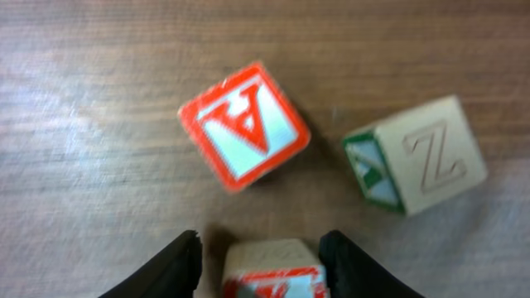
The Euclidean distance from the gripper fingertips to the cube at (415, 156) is fifty-eight millimetres.
